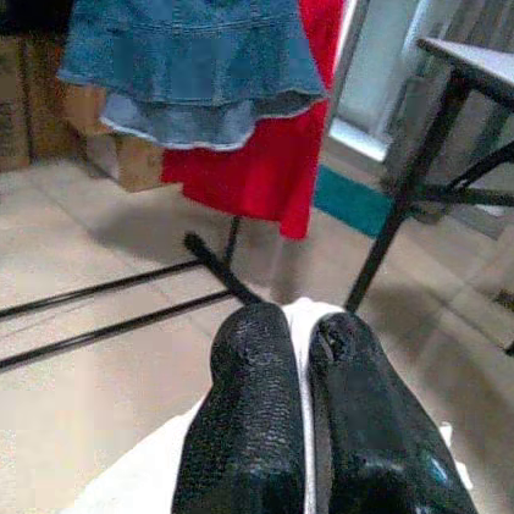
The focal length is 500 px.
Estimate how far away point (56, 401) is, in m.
0.89
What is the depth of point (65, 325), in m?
1.02
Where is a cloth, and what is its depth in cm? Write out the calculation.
Position in the image: (194, 70)
Edges: (59, 75), (318, 75)
Apparent size = 318 - 59 = 259 px
Real size ≈ 42.4 cm
Distance = focal length · real size / apparent size = 500 · 42.4 / 259 = 81.9 cm
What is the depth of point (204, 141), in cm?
88.0
